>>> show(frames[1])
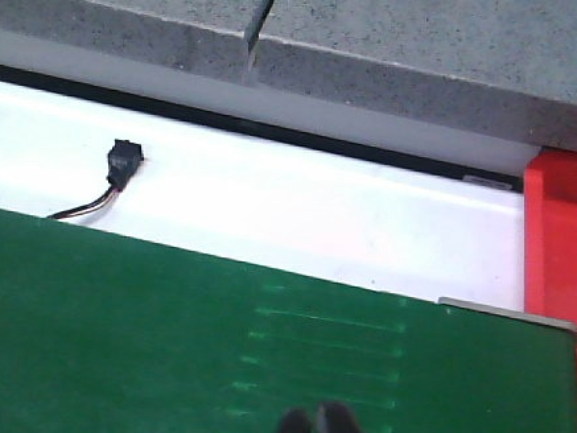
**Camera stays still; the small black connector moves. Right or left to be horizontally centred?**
Right.

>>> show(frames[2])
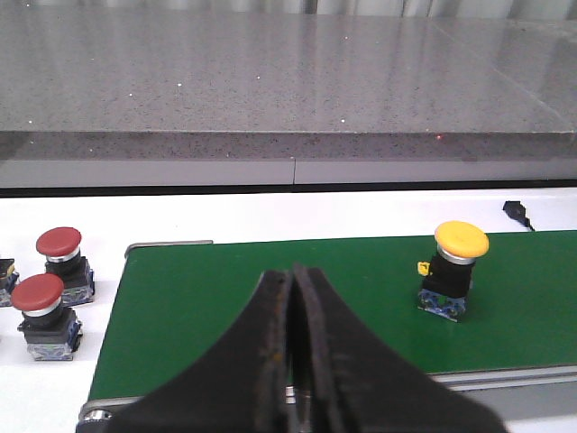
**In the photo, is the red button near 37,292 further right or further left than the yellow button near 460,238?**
Left.

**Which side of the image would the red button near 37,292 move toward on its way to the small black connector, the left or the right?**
Right.

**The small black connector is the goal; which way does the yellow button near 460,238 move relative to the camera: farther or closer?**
Farther.

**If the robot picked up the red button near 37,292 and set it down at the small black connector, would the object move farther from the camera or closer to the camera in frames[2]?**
Farther.

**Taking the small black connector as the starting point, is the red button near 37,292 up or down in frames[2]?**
Down.

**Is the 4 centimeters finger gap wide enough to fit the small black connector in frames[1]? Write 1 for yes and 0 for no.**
1

